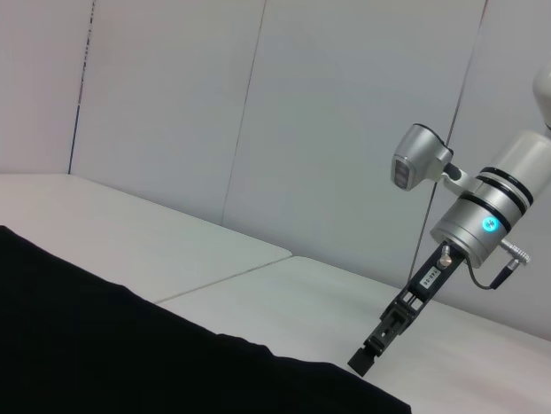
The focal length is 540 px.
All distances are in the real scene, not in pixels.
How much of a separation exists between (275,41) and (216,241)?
13.76 inches

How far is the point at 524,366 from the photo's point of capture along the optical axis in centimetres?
66.1

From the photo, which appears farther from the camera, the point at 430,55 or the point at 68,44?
the point at 68,44

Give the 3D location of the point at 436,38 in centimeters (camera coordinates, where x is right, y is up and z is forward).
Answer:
(23.9, 25.1, 81.3)

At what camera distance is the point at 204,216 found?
1.007 m

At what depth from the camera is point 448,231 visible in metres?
0.496

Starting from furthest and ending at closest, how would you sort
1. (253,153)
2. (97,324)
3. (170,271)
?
(253,153), (170,271), (97,324)

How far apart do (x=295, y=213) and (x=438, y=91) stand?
0.995ft

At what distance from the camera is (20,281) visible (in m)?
0.579

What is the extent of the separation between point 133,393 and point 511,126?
0.637m

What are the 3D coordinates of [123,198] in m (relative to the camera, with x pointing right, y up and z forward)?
(-0.291, 0.017, 1.037)

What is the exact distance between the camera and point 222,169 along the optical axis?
980 mm

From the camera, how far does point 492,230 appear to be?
0.492m

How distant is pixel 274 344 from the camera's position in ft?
1.869

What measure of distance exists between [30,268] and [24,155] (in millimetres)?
471

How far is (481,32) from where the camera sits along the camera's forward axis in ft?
2.588

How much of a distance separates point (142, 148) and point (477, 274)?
2.094 feet

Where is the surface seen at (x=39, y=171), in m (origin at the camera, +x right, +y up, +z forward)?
(-0.457, 0.069, 1.052)

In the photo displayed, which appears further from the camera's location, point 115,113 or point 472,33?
point 115,113

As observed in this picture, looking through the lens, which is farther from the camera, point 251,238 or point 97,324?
point 251,238

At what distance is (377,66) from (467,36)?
0.134 m

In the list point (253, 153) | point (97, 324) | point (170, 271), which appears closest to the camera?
point (97, 324)

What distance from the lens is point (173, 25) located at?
977 millimetres
